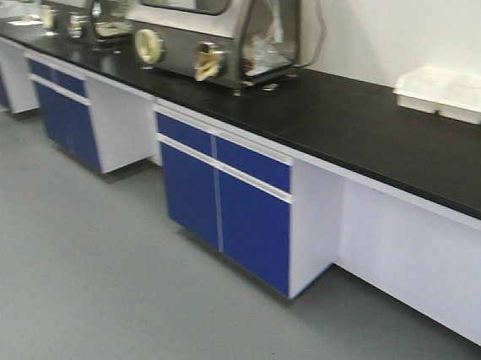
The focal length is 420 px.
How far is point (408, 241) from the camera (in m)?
1.567
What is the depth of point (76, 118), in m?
2.510
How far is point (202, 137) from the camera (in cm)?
165.3
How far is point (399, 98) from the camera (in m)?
1.557
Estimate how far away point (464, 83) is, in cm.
156.9
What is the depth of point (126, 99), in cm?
248.8
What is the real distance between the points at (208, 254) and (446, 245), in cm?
108.0
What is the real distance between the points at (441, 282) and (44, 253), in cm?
182.1
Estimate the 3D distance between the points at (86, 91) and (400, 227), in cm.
183.3
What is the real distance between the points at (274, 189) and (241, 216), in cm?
25.6
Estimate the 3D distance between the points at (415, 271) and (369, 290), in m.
0.266
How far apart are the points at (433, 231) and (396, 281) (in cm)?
30.3
